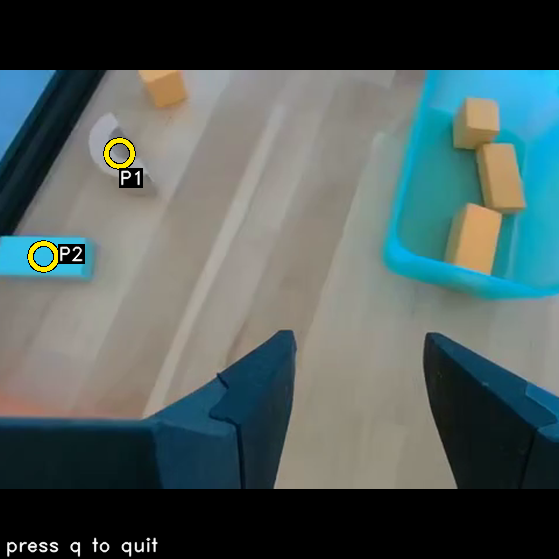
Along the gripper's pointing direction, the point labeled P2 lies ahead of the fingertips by 17 cm.
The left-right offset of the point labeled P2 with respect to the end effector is 22 cm left.
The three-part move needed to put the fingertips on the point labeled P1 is 18 cm left, 5 cm up and 22 cm forward.
